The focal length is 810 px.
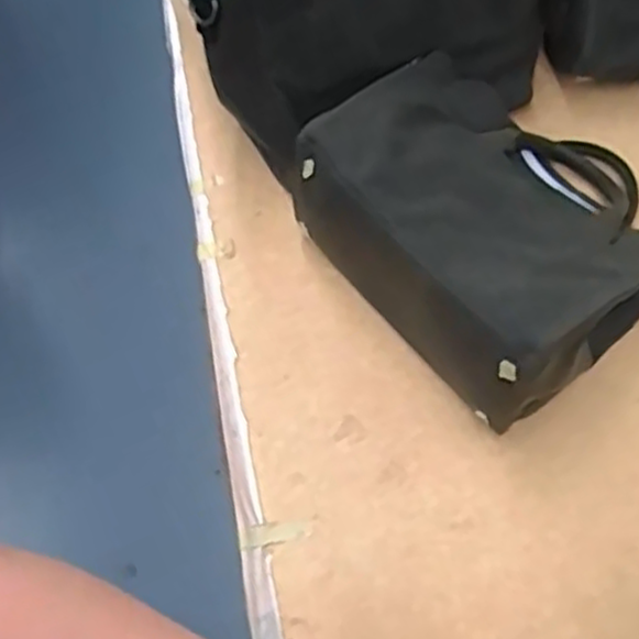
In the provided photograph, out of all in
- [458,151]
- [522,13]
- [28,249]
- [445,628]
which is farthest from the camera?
[28,249]

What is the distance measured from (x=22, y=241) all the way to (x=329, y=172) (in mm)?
1211

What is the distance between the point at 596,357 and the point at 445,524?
17.5cm

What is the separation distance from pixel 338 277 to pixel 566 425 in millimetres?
209

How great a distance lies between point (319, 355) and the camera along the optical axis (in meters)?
0.620

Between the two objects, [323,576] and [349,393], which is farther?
[349,393]

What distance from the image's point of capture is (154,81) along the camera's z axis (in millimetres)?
1607

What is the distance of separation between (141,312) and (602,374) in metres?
1.251

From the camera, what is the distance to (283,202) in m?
0.683

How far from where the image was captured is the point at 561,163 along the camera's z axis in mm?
680

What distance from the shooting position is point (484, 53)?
0.675 meters

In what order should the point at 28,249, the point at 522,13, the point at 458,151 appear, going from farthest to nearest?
the point at 28,249 > the point at 522,13 > the point at 458,151

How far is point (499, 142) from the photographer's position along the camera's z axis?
2.074 ft

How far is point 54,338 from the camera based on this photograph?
168.0 centimetres

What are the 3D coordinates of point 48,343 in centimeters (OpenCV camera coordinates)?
(-55.6, 5.0, 167.8)

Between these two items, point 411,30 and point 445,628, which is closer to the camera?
point 445,628

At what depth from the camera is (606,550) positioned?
0.545m

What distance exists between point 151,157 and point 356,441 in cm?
117.3

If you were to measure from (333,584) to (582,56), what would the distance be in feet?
1.571

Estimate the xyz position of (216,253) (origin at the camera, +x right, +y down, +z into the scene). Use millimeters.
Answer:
(-83, -53, 655)

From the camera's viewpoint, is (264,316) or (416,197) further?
(264,316)

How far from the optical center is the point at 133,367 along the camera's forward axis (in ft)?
5.606

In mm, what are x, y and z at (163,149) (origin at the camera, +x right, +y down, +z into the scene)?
(-308, -336, 1622)
